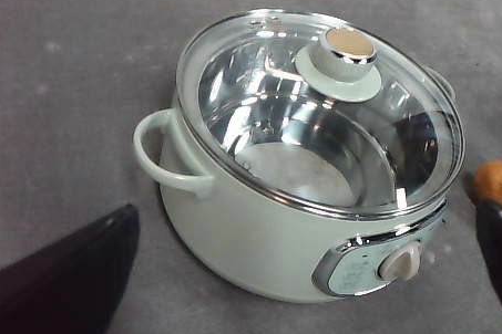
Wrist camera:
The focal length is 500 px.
### Suppose the knob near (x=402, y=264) and the lid swapped spots. In the image, which side of the lid would the knob then be on: right or left?
Left.

### To crop the lid out of this picture while leaving the knob in, which edge, right or left, should the crop come from?
Left.

### Sorting the lid and the knob by pixel row counted from the top, largest first, which ends up first in the list: the lid or the knob?
The knob.

